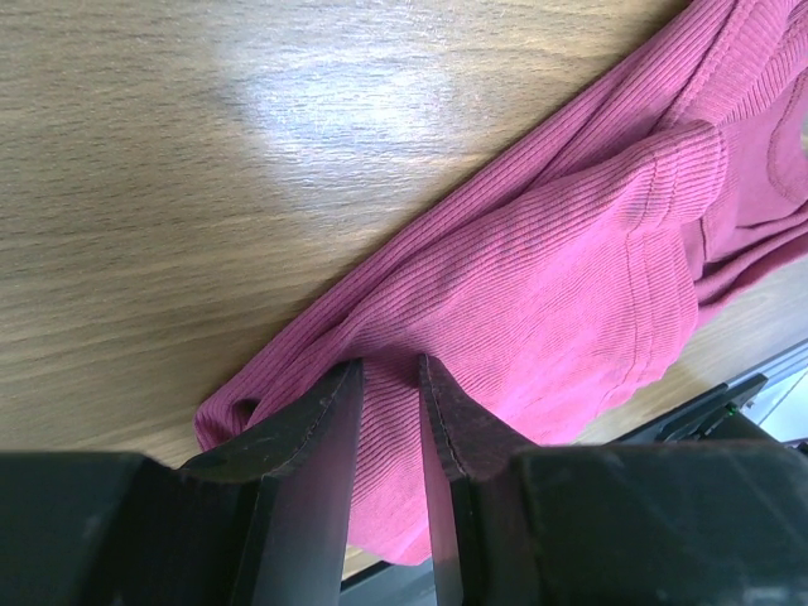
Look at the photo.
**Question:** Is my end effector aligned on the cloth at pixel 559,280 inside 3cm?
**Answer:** No.

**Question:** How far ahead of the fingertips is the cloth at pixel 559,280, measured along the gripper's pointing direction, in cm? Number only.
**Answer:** 2.9

